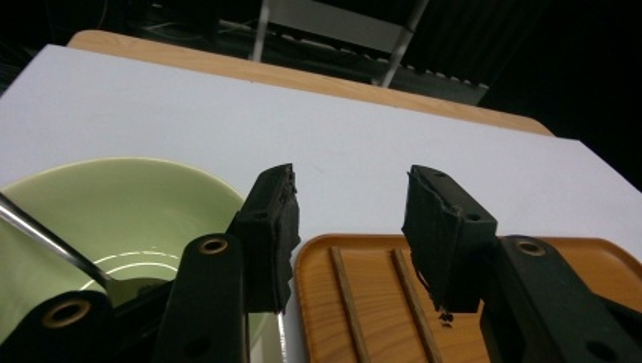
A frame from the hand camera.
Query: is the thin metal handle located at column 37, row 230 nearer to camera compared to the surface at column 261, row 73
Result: Yes
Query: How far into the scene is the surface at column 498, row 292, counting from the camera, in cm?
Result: 6.9 centimetres
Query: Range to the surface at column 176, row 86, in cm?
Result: 33.3 centimetres
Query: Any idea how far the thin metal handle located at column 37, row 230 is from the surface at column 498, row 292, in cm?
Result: 16.9 centimetres
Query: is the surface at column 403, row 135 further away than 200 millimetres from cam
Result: Yes
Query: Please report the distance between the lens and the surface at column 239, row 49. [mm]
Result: 1738 millimetres
